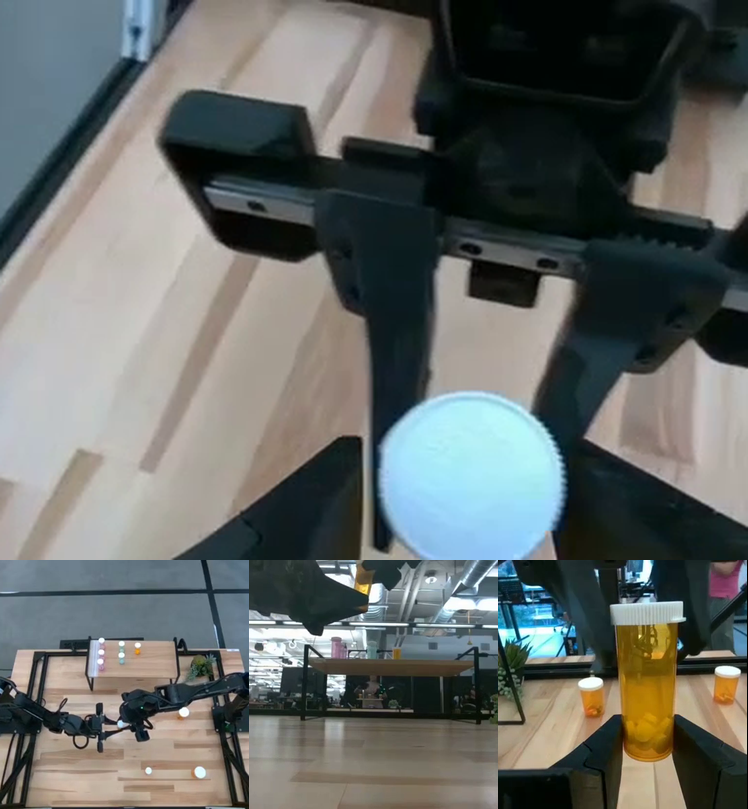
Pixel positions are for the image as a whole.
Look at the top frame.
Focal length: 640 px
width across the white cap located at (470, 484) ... 2.7 cm.
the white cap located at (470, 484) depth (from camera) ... 9.2 cm.
